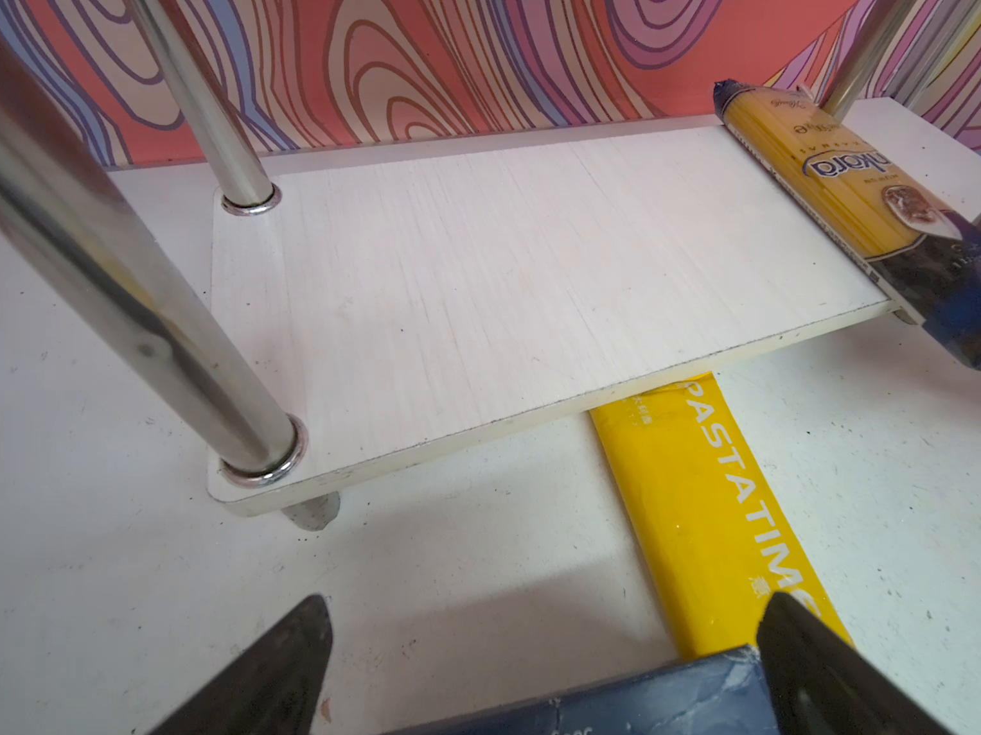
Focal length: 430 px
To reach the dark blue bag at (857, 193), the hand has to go right.
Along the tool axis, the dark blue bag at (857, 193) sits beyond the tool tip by 0.239 meters.
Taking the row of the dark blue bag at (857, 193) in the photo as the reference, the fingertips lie below it.
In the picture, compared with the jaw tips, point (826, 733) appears lower.
